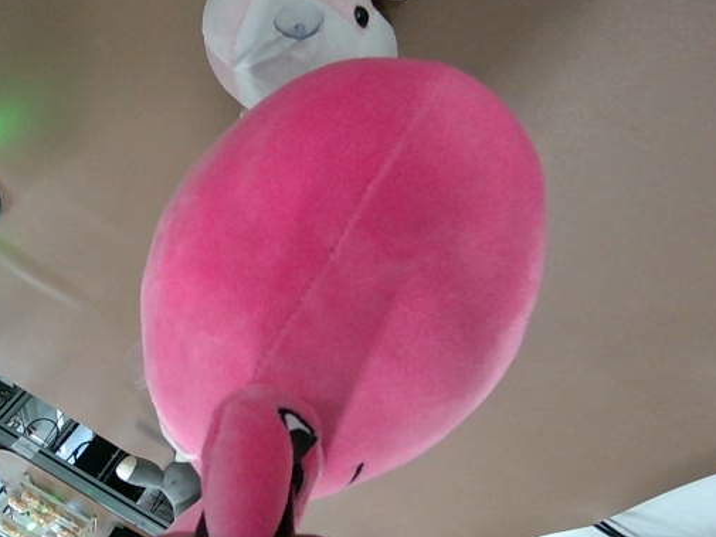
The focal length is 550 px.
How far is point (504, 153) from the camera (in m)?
0.17
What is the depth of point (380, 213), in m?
0.16
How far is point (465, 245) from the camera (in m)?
0.16
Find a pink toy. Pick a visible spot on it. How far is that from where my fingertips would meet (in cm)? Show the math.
Where the fingertips would meet: pixel (251, 536), depth ≈ 16.4 cm
Pink toy: pixel (343, 269), depth ≈ 15.6 cm
Ahead = object depth - fingertip depth = 15.6 - 16.4 = -0.8 cm
Right of the fingertips ≈ 2.7 cm
Down from the fingertips ≈ -7.9 cm
Straight-line distance = √(ahead² + right² + down²) = √((-0.8)² + 2.7² + (-7.9)²) = 8.4 cm
